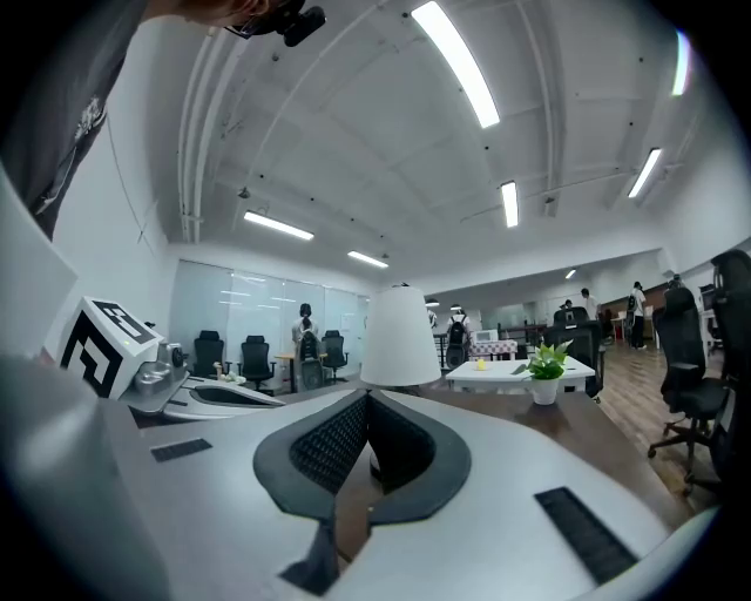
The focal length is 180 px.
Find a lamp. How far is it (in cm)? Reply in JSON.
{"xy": [400, 338], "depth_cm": 29.6}
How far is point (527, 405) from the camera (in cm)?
47.4
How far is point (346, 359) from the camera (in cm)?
386.9
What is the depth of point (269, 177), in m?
2.503
